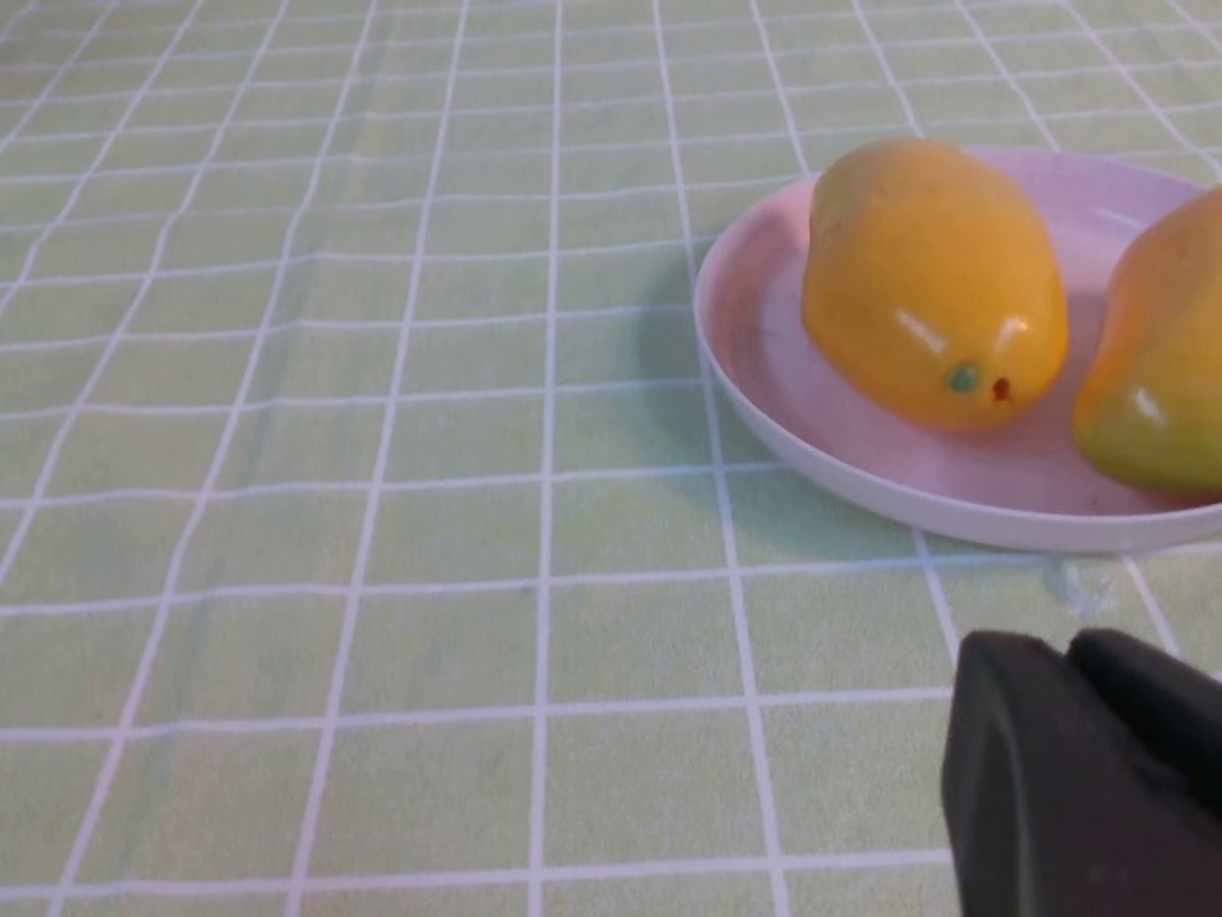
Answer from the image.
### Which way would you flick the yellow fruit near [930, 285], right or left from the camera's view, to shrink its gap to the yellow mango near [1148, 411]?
right

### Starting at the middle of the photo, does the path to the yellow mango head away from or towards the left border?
away from

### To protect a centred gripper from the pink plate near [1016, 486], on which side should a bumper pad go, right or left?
right

